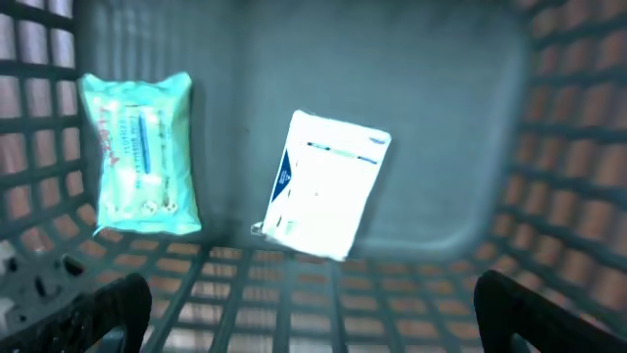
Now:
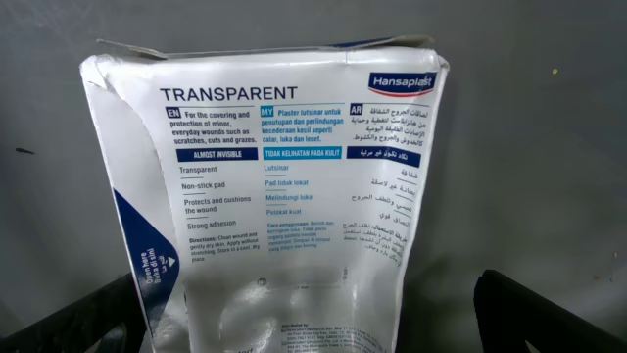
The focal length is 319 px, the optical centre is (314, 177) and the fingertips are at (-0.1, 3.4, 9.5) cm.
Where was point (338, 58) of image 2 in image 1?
[360, 132]
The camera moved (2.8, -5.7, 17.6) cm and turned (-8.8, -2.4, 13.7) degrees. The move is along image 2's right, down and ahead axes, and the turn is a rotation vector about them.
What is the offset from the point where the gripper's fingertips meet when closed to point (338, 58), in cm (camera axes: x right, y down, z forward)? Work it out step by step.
Same point in image 1: (360, 132)
Lens distortion: small, but there's too little parallax to triangulate reliably
Depth ~ 7.8 cm
Right of the camera = (x - centre x) * depth / focal length = (338 - 314) * 7.8 / 319 = 0.6 cm
Down from the camera = (y - centre y) * depth / focal length = (58 - 177) * 7.8 / 319 = -2.9 cm
Offset = (right, down, depth) - fingertips = (0.6, -2.9, 7.8) - (-0.1, 3.4, 9.5) = (0.7, -6.3, -1.7) cm
If I closed now, would that point be between the fingertips? no
